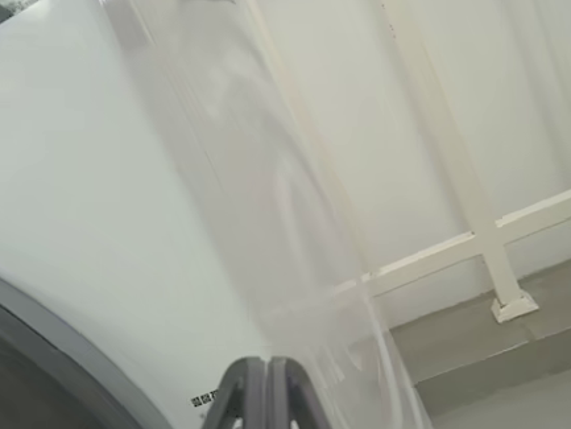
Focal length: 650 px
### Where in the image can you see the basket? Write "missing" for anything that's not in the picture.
missing

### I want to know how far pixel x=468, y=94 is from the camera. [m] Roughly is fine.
1.07

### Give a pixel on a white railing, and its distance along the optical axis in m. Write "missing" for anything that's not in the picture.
x=450, y=141, 1.05 metres

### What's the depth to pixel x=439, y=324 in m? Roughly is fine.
1.18

